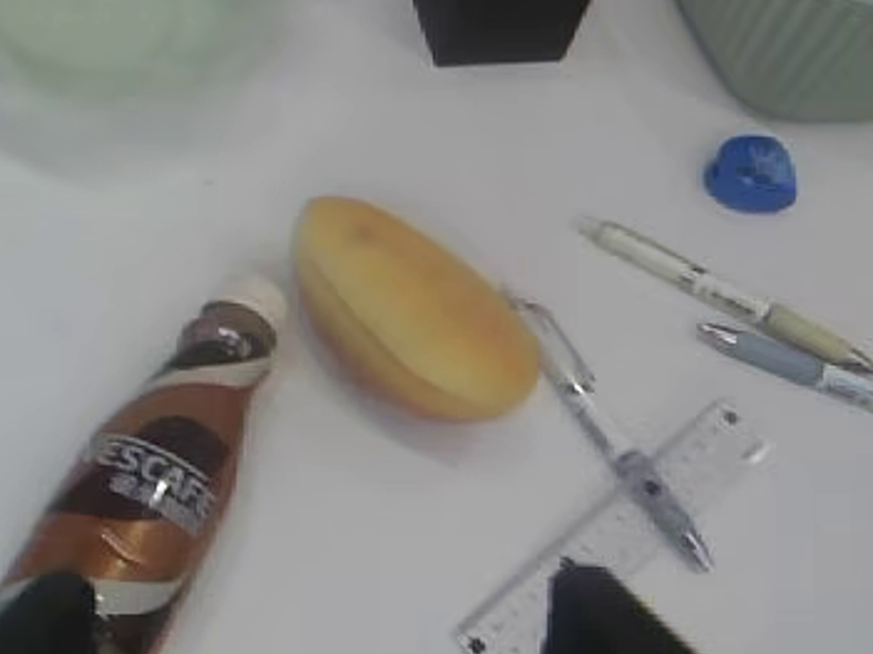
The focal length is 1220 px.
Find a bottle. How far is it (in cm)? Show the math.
Position in the image: (130, 523)
Endpoints: (99, 432), (224, 508)
Size in the image = sqrt((224 - 99)**2 + (508 - 432)**2) = 146 px
Physical size ~ 5.1 cm
Distance from the camera = focal length * physical size / size in the image = 1220 * 5.1 / 146 = 42.6 cm
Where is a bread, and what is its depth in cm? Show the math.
Position in the image: (411, 319)
Endpoints: (294, 243), (526, 397)
Size in the image = sqrt((526 - 294)**2 + (397 - 243)**2) = 278 px
Physical size ~ 10.9 cm
Distance from the camera = focal length * physical size / size in the image = 1220 * 10.9 / 278 = 47.8 cm
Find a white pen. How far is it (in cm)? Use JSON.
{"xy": [777, 319], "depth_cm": 55.3}
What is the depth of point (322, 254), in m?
0.478
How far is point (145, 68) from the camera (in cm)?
58.1
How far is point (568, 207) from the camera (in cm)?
58.1
